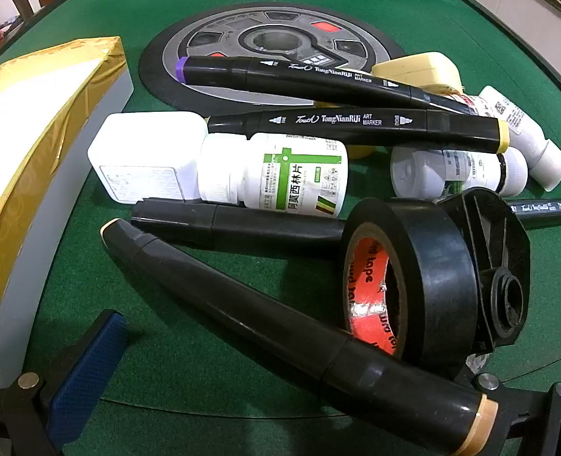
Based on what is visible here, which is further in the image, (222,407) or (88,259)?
(88,259)

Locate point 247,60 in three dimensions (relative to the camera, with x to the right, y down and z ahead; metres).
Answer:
(-0.014, -0.076, 0.129)

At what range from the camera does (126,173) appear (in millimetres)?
114

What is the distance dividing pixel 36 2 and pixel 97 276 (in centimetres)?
274.2

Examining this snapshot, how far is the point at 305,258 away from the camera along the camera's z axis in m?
0.126

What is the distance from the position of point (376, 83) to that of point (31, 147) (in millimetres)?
147

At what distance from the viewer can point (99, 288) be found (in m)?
0.114

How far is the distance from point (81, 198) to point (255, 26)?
8.48 inches

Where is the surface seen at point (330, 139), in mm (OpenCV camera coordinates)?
(21, -36, 126)

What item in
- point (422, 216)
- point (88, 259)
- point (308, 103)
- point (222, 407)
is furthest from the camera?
point (308, 103)

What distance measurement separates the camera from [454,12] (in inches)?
14.29

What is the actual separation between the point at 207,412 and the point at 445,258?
90 millimetres

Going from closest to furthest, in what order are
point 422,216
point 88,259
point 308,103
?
point 422,216, point 88,259, point 308,103

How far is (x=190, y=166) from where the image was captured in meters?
0.114

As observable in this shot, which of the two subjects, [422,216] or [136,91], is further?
[136,91]

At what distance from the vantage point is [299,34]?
23.8cm

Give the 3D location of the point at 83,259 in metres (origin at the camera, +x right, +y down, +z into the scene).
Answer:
(-0.087, 0.015, 0.120)

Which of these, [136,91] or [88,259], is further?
[136,91]

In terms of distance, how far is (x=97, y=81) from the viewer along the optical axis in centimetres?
13.3

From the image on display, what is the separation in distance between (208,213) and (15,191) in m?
0.077

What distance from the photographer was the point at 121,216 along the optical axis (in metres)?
0.134

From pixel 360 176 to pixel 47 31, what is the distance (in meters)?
0.454

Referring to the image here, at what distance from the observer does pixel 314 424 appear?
0.094m
